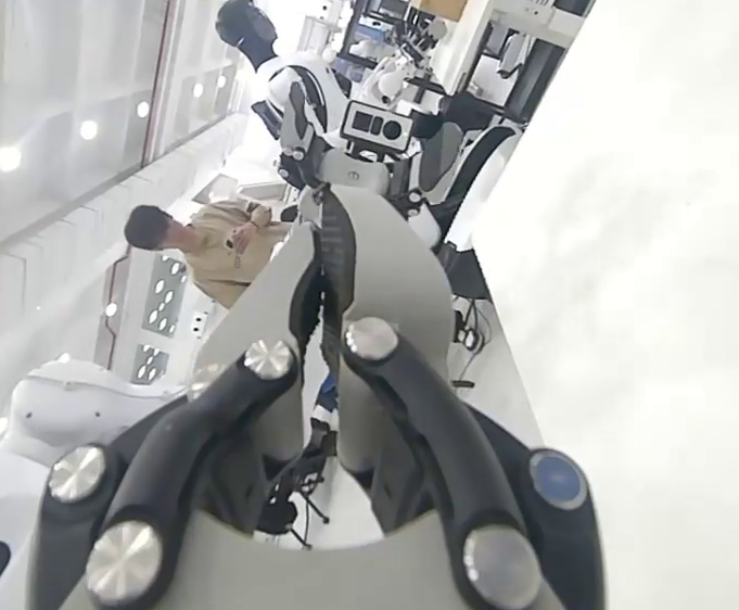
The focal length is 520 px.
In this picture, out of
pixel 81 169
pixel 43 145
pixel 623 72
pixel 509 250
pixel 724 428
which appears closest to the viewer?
pixel 724 428

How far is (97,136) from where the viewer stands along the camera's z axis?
463.6 centimetres

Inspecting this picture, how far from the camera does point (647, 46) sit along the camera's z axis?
0.406 metres

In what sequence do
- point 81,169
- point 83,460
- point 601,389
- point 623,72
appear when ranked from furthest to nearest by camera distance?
point 81,169 → point 623,72 → point 601,389 → point 83,460

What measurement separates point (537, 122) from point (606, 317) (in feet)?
1.059

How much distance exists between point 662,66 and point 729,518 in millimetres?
320

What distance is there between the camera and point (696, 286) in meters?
0.298

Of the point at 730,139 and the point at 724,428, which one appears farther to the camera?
the point at 730,139

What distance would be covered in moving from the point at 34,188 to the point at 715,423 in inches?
203.24

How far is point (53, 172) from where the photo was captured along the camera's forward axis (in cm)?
424.6

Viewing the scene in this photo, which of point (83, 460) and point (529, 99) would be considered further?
point (529, 99)

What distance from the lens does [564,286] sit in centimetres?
43.2

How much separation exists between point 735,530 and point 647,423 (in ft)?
0.228

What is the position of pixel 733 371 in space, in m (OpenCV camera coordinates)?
(0.177, 0.029, 0.262)

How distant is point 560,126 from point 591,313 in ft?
0.811

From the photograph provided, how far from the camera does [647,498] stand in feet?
0.955

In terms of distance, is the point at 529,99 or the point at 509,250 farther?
the point at 529,99

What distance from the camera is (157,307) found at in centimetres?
541.8

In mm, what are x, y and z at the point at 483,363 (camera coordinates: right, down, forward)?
(504, 223, 2265)

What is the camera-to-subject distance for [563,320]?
1.368 feet

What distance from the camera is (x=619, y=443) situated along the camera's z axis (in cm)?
32.1

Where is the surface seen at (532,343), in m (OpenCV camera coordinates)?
(0.143, 0.027, 0.453)

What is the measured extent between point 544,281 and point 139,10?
5458 mm
